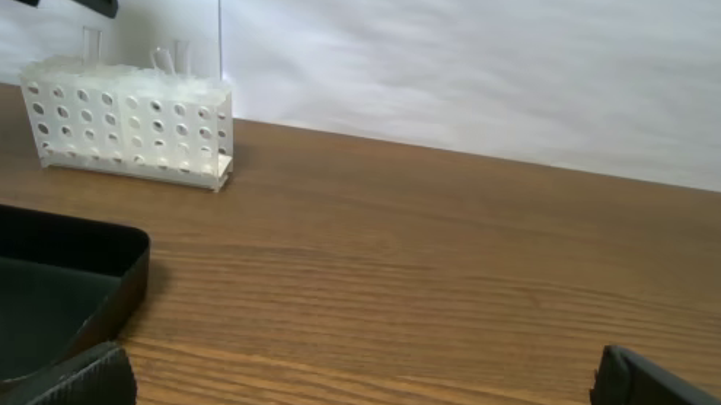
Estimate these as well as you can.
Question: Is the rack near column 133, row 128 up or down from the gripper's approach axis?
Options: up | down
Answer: down

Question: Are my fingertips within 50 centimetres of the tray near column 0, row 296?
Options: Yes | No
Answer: Yes

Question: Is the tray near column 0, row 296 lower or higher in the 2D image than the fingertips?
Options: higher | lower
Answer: higher

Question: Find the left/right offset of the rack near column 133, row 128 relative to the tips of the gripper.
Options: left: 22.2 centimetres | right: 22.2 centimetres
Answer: left: 22.2 centimetres

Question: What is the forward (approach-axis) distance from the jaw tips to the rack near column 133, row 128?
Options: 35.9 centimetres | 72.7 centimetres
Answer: 35.9 centimetres

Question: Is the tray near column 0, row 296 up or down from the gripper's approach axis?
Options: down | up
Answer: down

